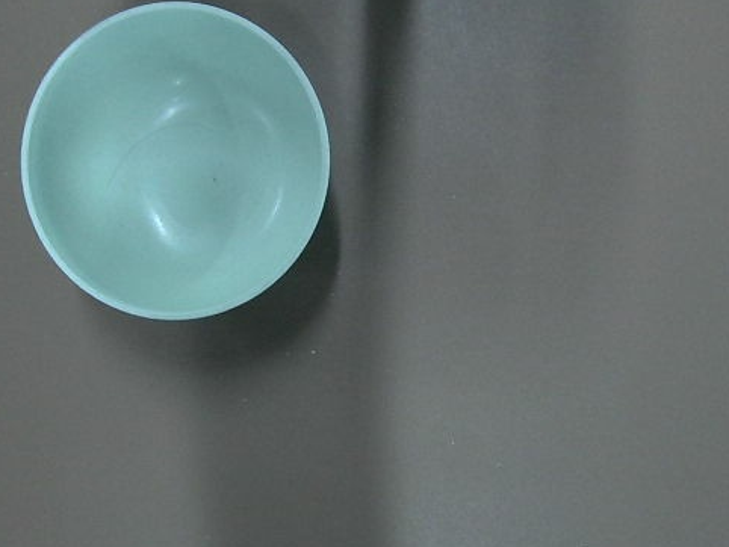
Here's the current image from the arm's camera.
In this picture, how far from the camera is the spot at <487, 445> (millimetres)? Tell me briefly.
In this image, the depth of the spot at <487, 445> is roughly 340 millimeters.
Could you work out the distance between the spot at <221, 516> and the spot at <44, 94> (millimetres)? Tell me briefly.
Taking depth into account, the spot at <221, 516> and the spot at <44, 94> are 216 millimeters apart.
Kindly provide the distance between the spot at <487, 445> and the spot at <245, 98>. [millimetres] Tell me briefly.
Measured point to point, the spot at <487, 445> and the spot at <245, 98> are 205 millimeters apart.
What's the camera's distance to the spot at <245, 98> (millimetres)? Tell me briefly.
The camera sees the spot at <245, 98> at a depth of 338 millimeters.
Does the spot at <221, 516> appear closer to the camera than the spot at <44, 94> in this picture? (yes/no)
No.
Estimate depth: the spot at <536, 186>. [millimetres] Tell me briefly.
The range from the camera to the spot at <536, 186> is 338 millimeters.
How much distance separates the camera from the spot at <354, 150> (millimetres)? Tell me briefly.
From where the picture was taken, the spot at <354, 150> is about 347 millimeters away.
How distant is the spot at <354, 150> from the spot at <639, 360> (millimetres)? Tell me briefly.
Between the spot at <639, 360> and the spot at <354, 150>, the distance is 172 millimeters.
